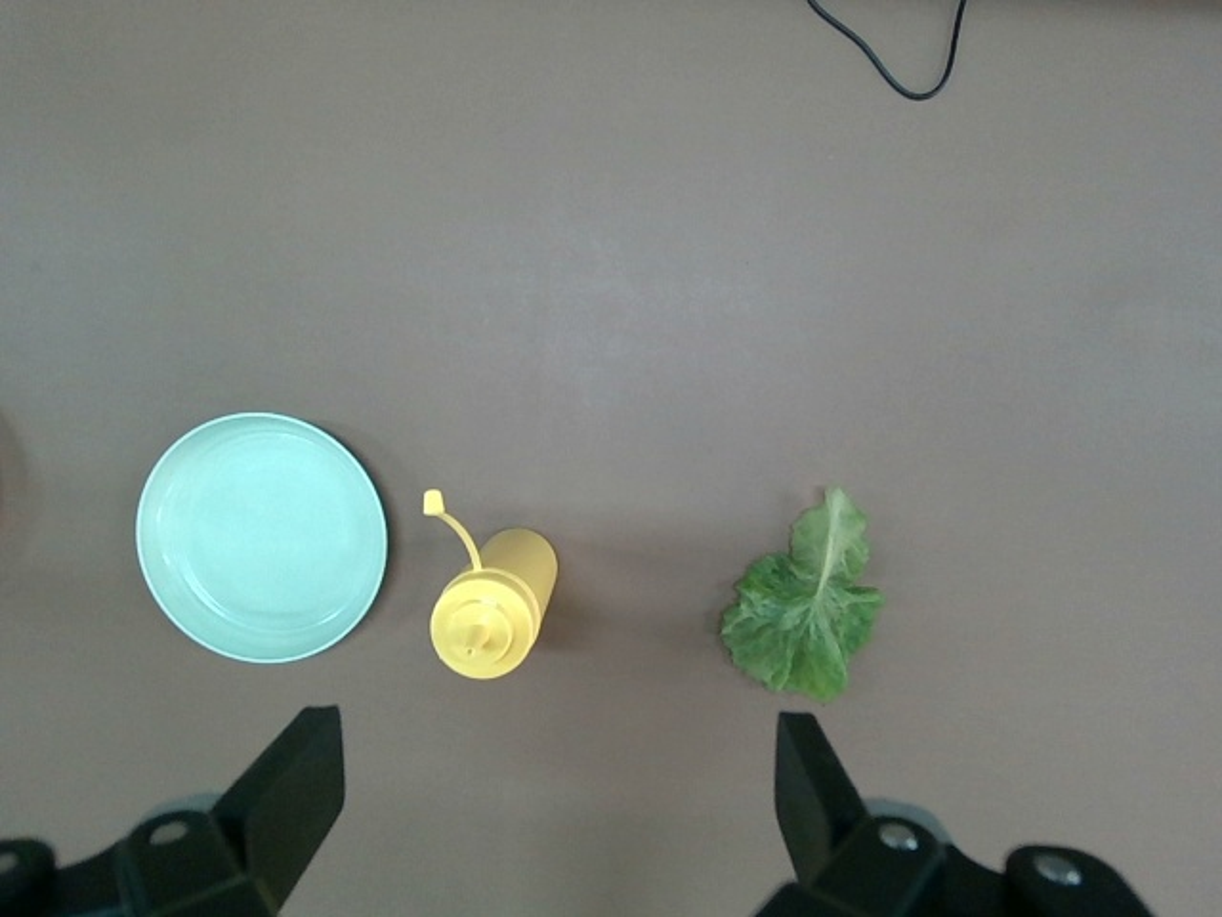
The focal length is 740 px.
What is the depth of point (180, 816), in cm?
11.5
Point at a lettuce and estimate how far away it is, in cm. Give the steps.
Position in the image: (802, 608)
Endpoints: (765, 687), (854, 503)
Span in pixels = √((854 − 765)² + (687 − 503)²) = 204 px
Real span ≈ 16.3 cm
Depth = focal length × real span ÷ span in pixels = 740 × 16.3 ÷ 204 = 59.1 cm
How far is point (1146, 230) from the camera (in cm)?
56.7
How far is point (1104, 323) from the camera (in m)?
0.573
